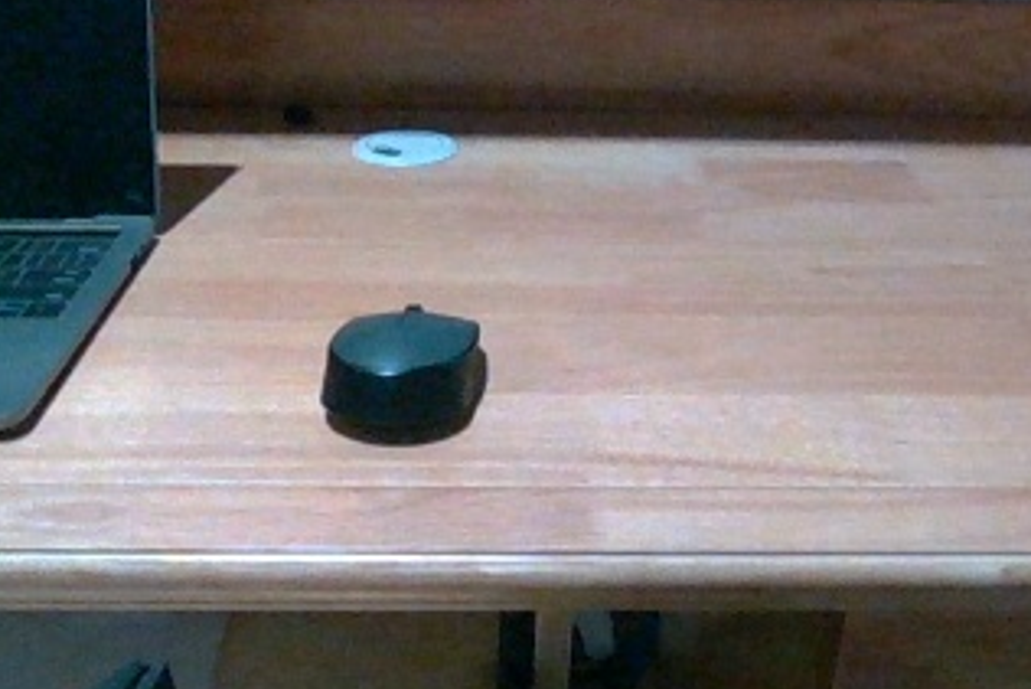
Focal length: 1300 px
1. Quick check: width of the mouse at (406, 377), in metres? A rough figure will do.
0.06
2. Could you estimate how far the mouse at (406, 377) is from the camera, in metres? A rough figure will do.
0.49
